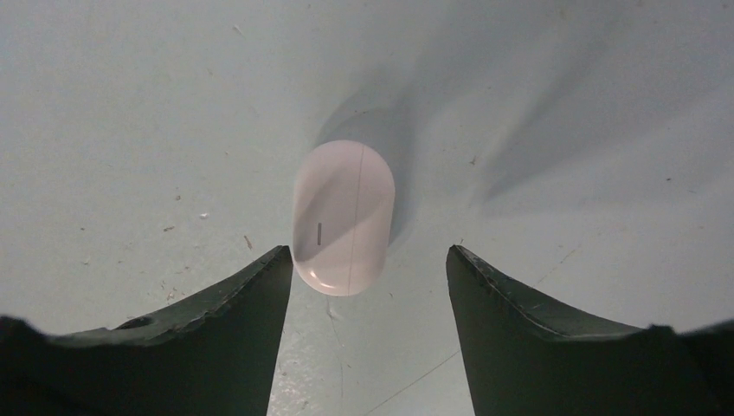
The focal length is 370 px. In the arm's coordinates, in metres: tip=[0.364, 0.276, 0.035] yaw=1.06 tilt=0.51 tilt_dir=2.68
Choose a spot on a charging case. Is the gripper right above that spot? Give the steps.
Charging case: at (344, 217)
Where the gripper would land: (368, 252)
Offset right in the image ~ -0.009 m
Offset up in the image ~ 0.017 m
Image right, in the arm's axes = (cos(yaw), sin(yaw)) = (cos(1.06), sin(1.06)) = (0.489, 0.872)
Image up, in the arm's axes = (-sin(yaw), cos(yaw)) = (-0.872, 0.489)
Move = offset right * image right + offset up * image up = -0.009 * (0.489, 0.872) + 0.017 * (-0.872, 0.489) = (-0.019, 0.000) m
New position = tip + move = (0.364, 0.276) + (-0.019, 0.000) = (0.345, 0.276) m
Distance to move = sqrt((-0.019)**2 + 0.000**2) = 0.019 m
Lined up (within 0.02 m)? 0.019 < 0.02, so yes
